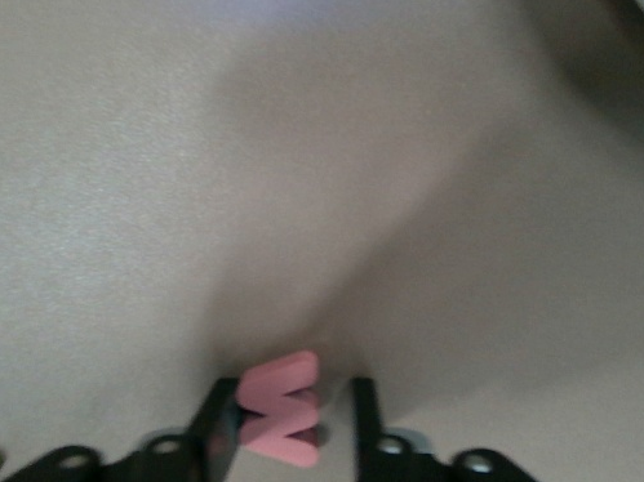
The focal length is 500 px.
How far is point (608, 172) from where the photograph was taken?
0.456ft

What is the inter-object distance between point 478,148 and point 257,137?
2.42 inches

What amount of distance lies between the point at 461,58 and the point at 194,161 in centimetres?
7.8

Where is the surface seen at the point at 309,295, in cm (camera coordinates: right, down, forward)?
(-0.4, 1.6, 14.9)

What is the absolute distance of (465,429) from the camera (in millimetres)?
160

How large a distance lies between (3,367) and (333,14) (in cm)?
14.4

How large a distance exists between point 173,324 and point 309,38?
3.61 inches

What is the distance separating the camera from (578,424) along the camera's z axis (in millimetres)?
160

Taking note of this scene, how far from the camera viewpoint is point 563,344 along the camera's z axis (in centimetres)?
15.3

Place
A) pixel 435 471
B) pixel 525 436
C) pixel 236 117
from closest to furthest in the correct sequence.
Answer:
pixel 435 471 < pixel 236 117 < pixel 525 436

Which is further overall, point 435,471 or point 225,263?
point 225,263

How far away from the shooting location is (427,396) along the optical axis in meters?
0.157

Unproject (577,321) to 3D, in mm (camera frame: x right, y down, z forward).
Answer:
(78, 25, 151)

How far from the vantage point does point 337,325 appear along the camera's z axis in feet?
0.497

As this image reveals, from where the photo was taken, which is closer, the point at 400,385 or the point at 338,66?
the point at 338,66

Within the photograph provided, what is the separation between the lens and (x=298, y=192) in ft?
0.465

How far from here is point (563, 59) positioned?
5.17 inches

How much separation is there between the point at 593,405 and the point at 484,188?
80mm

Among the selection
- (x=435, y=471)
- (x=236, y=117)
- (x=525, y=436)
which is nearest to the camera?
(x=435, y=471)

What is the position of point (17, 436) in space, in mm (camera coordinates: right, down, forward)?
(-97, 62, 162)

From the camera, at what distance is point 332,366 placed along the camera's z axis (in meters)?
0.155

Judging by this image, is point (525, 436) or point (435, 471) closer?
point (435, 471)

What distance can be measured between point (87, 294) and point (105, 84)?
0.061 m
